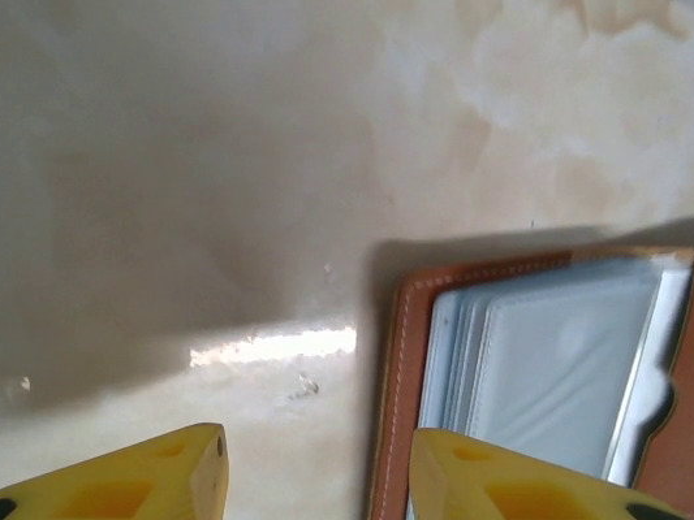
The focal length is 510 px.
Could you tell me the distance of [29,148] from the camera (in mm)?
84

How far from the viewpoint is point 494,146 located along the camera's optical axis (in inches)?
4.91

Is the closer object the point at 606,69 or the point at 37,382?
the point at 37,382

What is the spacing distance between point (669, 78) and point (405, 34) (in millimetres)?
83

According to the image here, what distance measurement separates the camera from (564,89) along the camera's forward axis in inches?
5.06

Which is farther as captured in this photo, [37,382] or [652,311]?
[652,311]

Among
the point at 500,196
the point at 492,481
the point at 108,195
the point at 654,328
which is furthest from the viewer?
the point at 654,328

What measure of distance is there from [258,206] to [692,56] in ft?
0.41

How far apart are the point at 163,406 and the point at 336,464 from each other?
0.165 feet

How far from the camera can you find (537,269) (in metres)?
0.14

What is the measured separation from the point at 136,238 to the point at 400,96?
6.2 centimetres

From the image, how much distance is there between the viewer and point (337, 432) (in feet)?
0.43

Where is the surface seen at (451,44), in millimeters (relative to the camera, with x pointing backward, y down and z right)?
(-112, -46, 22)

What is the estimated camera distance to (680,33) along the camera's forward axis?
0.14 m

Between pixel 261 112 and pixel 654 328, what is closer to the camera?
pixel 261 112

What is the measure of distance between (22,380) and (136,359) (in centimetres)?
2.1

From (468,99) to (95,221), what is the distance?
0.274 feet

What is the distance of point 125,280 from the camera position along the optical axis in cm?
9.7

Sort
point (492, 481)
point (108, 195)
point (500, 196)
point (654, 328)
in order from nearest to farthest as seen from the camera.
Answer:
1. point (492, 481)
2. point (108, 195)
3. point (500, 196)
4. point (654, 328)

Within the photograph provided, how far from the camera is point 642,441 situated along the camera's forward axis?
0.17 m

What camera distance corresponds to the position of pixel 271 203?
0.10 metres

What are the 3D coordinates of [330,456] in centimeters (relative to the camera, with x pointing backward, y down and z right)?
(-13.2, 5.1, -0.4)

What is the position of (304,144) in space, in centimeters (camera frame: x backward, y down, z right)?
(-10.5, -2.4, -0.9)
